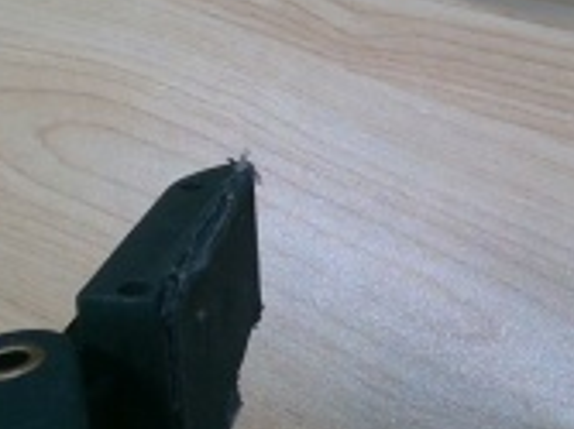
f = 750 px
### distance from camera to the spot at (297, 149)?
158 mm

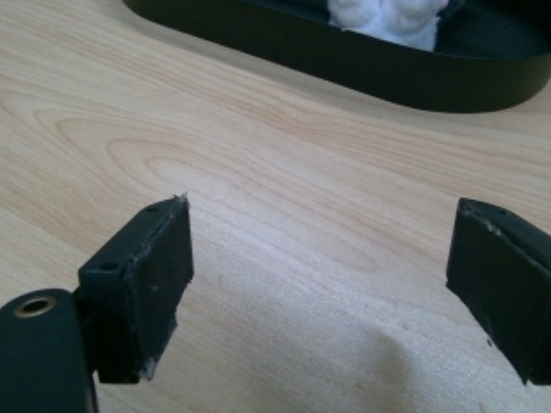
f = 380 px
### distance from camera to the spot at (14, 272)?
131 mm

